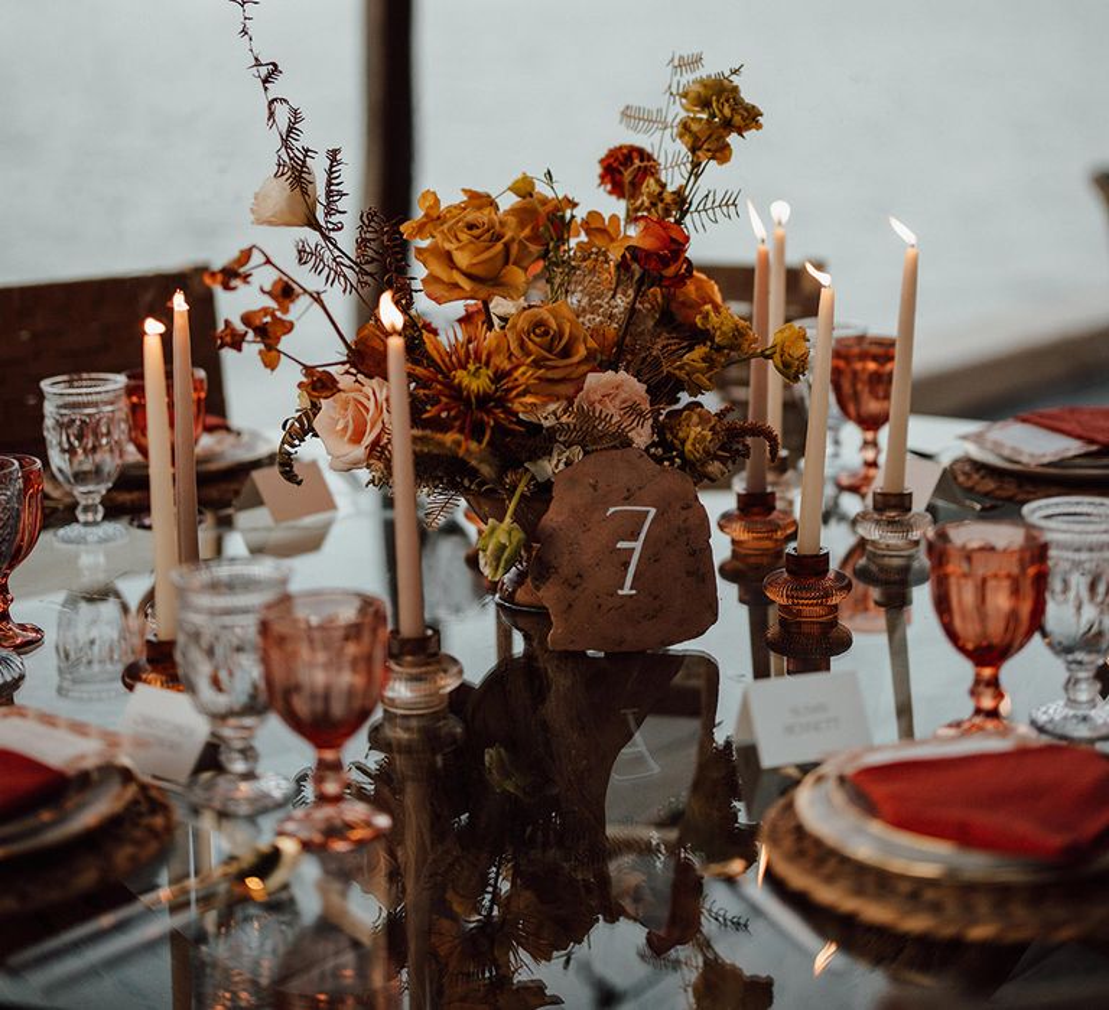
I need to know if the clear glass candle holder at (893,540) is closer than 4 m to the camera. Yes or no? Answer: Yes
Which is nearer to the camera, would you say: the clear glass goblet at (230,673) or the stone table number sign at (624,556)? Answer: The clear glass goblet
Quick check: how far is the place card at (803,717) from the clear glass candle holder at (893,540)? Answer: 0.47 m
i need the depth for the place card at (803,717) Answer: 1.57 m
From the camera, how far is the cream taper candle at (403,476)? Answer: 1.64 m
